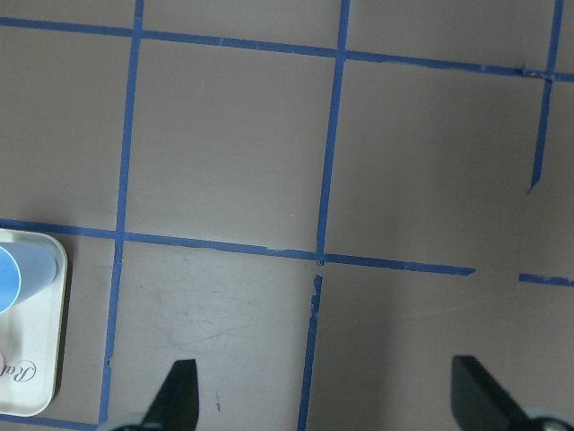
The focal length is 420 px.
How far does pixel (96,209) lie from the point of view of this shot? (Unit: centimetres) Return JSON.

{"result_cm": 49.7}

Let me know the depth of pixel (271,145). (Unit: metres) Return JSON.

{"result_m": 0.492}

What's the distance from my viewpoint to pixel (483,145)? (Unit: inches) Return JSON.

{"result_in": 19.3}

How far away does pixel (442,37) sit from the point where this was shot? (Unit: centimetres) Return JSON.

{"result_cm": 48.4}

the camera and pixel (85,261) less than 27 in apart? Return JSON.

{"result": true}

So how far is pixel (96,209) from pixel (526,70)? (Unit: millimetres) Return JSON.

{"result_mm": 533}

